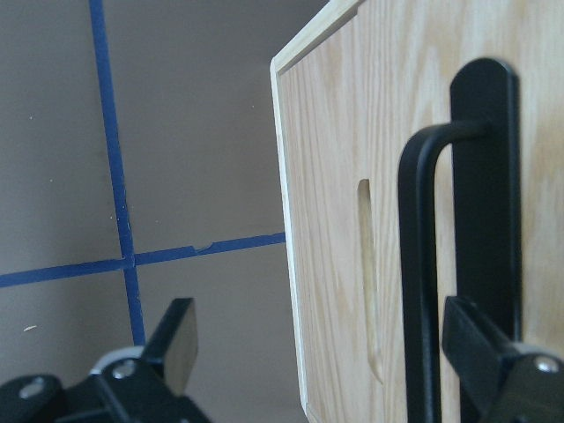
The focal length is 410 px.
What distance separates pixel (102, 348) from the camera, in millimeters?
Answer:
About 345 mm
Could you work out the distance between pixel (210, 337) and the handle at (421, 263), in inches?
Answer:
About 10.9 in
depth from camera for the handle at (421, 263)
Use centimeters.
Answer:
About 13.9 cm
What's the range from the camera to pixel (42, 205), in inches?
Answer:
About 12.7 in
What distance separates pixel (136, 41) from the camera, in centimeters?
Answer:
About 33.4 cm
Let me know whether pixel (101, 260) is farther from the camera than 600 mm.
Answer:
Nope
